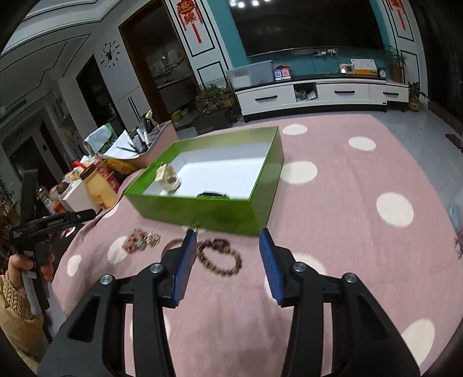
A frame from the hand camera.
Grasp planning: width of the pale watch seen at 168,178? Use m.

About 0.064 m.

For this photo, is the green box seen at 202,209 or the TV cabinet seen at 318,96 closer to the camera?

The green box.

How far is the green box seen at 202,209 away from the pale watch seen at 168,178? Use m.

About 0.194 m.

